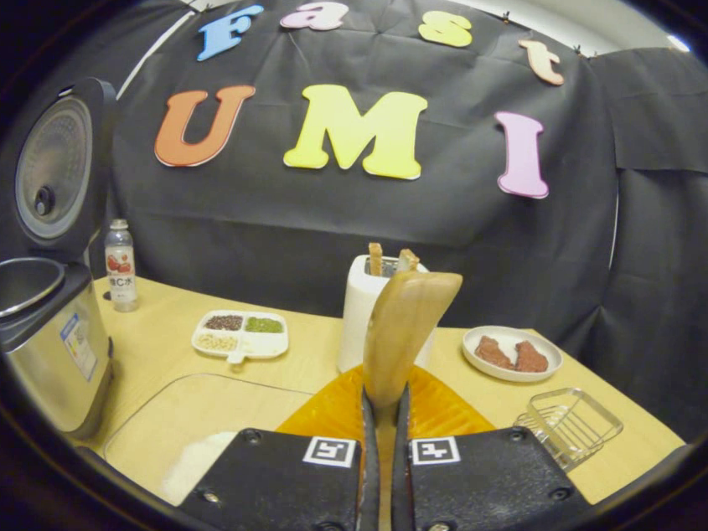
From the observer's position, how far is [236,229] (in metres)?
0.635

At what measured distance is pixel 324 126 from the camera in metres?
0.621

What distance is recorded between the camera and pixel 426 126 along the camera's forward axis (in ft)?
2.024

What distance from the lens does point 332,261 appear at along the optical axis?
65.5 cm

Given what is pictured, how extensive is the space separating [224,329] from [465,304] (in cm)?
58.6

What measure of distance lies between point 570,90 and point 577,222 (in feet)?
2.010

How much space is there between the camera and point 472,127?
0.608m

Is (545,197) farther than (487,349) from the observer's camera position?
Yes

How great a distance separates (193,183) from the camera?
0.605 meters

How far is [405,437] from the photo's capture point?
0.232 ft

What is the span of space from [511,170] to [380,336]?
73.8cm

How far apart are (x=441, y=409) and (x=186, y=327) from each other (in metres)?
0.464

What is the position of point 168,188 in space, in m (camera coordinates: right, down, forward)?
(-0.530, -0.237, 0.597)

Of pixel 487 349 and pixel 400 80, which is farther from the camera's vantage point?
pixel 400 80

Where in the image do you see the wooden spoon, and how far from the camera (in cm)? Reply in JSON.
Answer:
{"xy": [403, 329], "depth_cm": 9.7}

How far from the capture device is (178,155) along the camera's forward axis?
1.896 ft

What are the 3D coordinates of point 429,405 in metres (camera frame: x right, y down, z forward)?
(0.029, 0.065, 0.092)

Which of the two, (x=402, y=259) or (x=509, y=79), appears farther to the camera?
(x=509, y=79)
